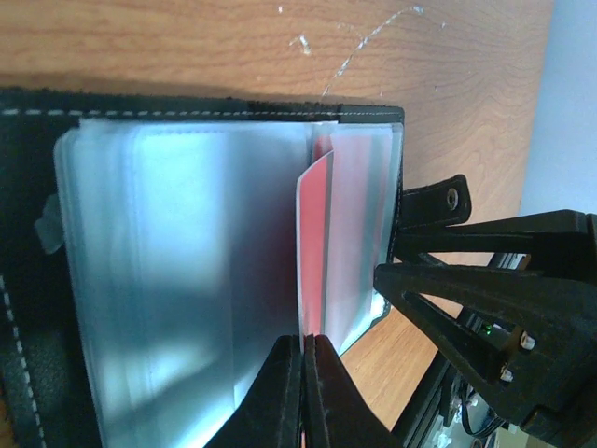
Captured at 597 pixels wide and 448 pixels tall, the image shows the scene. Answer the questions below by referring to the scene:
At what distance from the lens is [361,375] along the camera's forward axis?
191 mm

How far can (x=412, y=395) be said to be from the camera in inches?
11.90

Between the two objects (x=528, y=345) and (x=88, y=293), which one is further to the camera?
(x=528, y=345)

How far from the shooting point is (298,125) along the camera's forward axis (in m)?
0.106

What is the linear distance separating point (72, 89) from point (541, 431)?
0.590 feet

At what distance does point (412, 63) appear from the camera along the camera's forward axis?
0.171m

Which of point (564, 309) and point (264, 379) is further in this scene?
point (564, 309)

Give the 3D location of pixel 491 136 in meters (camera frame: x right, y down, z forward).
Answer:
(0.179, -0.081, 0.332)

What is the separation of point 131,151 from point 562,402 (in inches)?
6.29

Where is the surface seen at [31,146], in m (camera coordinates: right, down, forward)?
(-0.042, -0.013, 0.058)

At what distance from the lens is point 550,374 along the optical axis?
123 mm

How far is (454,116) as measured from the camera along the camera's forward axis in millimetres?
236

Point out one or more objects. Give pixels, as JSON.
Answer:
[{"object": "clear plastic sleeve", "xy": [187, 280]}]

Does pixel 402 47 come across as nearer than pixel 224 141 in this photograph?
No

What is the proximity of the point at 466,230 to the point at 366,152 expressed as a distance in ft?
0.208

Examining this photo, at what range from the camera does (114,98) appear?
6.9 centimetres

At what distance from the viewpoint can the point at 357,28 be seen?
0.426 feet
